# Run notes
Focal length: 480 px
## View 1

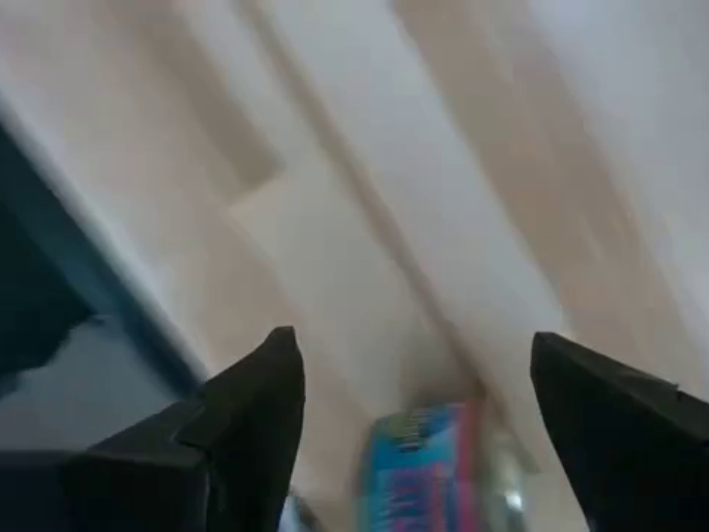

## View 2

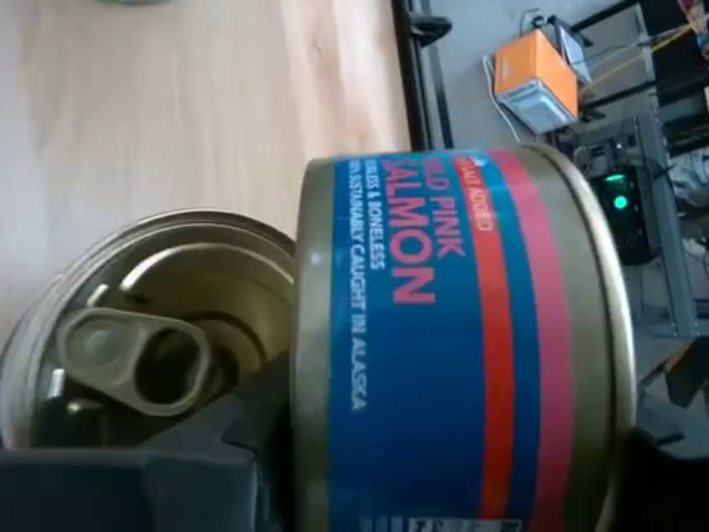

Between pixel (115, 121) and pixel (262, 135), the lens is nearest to pixel (115, 121).
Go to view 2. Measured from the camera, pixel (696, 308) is 94.9 inches away.
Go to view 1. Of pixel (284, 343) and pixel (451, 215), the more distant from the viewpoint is pixel (451, 215).
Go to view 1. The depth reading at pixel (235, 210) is 7.0 inches.
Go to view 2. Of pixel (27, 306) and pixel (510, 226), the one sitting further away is pixel (27, 306).
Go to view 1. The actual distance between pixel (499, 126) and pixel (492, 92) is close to 0.4 inches.
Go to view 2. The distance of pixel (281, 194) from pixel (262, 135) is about 1.2 inches.
